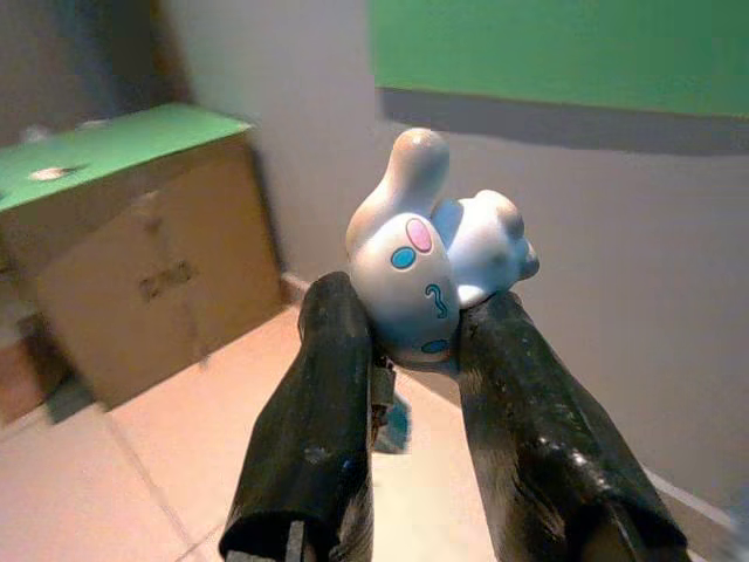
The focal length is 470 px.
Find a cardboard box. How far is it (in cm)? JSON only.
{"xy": [144, 260], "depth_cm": 93.9}
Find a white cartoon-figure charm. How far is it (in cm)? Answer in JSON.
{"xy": [425, 264], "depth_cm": 8.3}
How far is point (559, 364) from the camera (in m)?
0.071
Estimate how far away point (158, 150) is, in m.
0.912
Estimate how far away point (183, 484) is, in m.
0.855
